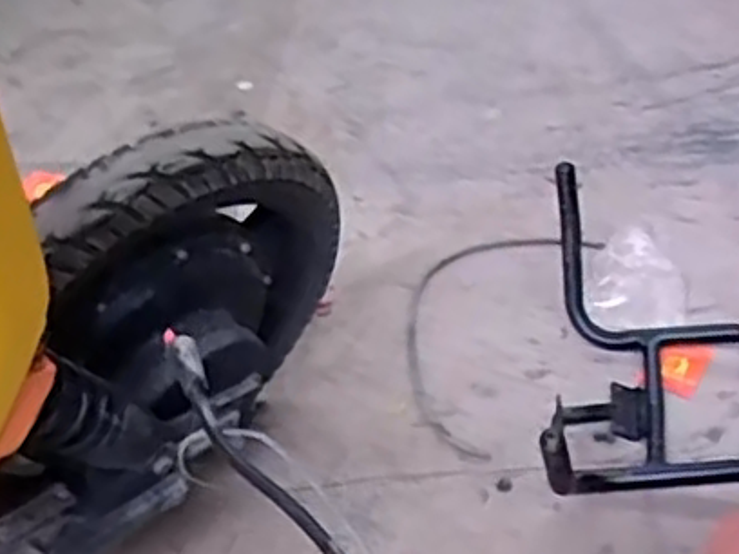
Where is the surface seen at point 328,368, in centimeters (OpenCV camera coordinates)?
(-3.9, 8.9, 101.7)

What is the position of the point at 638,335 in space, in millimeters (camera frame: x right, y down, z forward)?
(252, 55, 975)

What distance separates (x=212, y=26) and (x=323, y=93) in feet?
0.929

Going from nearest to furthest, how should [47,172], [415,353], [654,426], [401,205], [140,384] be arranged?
[140,384]
[654,426]
[415,353]
[401,205]
[47,172]

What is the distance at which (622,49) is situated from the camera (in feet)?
4.561

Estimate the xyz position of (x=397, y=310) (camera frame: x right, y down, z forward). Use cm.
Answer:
(2.8, 3.4, 105.4)

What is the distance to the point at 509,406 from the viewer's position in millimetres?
951

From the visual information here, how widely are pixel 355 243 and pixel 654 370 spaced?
36.0 cm

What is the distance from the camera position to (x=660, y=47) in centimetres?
138.8

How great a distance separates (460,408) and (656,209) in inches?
13.77

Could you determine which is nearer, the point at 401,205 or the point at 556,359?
the point at 556,359

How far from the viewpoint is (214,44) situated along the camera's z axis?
5.091 feet

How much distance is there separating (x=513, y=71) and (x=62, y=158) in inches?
23.55

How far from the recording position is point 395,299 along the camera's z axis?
3.502ft

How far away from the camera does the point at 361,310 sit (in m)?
1.066

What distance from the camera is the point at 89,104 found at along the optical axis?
1.447 meters

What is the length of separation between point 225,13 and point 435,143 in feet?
1.665

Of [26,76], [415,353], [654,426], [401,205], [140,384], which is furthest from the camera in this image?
[26,76]

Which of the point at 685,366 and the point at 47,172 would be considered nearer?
the point at 685,366

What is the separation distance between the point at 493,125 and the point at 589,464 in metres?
0.535

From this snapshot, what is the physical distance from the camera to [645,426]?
911mm

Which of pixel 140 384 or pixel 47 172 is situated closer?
pixel 140 384

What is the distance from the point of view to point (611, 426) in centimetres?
91.1
